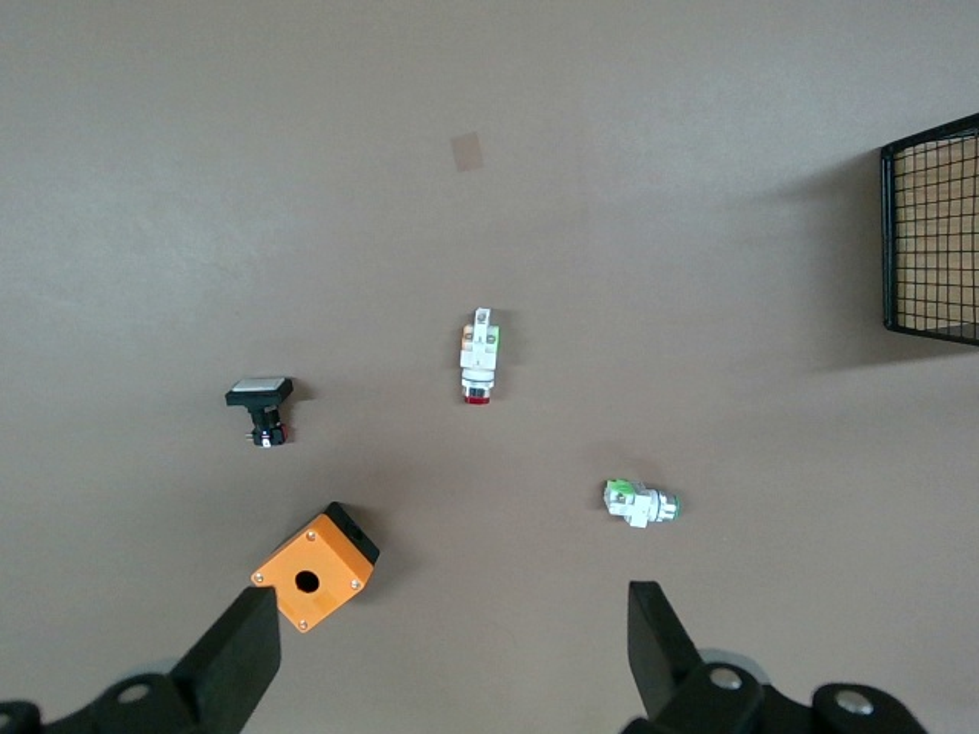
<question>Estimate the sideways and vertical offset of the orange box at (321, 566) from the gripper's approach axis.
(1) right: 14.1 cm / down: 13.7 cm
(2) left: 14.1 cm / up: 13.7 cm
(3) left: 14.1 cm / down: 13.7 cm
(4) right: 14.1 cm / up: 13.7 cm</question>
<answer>3</answer>
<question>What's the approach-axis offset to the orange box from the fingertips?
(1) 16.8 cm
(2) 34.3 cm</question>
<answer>2</answer>
